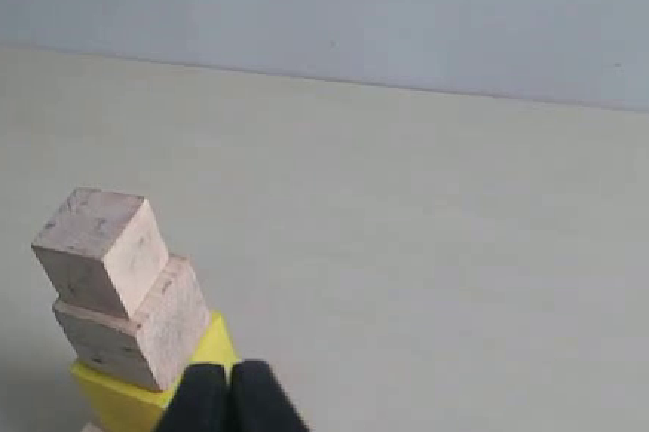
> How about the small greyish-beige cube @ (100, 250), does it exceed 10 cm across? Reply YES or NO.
NO
